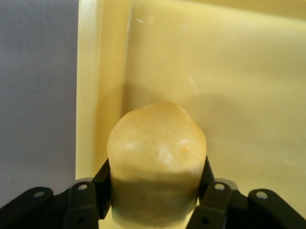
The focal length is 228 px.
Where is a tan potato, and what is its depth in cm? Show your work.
Location: (157, 150)
Edges: (109, 165), (204, 165)
Size in pixels = 204 - 109 = 95 px
True size: about 5.2 cm
Depth = focal length * true size / size in pixels = 228 * 5.2 / 95 = 12.5 cm
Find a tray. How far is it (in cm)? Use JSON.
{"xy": [264, 94], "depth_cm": 16.7}
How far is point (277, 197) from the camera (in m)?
0.105
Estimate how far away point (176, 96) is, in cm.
17.6
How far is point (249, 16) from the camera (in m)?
0.150
